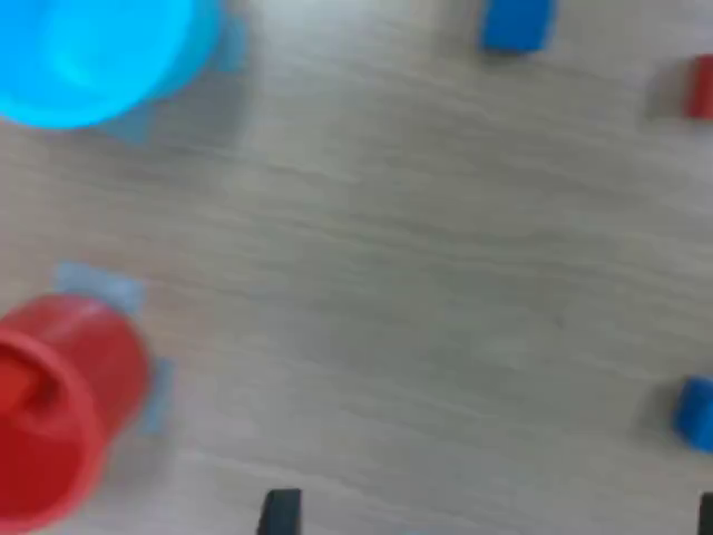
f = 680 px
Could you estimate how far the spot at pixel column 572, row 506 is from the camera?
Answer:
Around 35.3 centimeters
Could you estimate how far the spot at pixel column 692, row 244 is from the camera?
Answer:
Around 31.5 centimeters
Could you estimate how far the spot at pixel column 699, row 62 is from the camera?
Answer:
Around 29.5 centimeters
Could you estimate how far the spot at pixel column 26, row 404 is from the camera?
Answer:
Around 35.2 centimeters
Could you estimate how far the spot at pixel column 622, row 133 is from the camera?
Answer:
Around 30.5 centimeters
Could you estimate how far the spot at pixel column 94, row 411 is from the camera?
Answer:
Around 27.5 centimeters
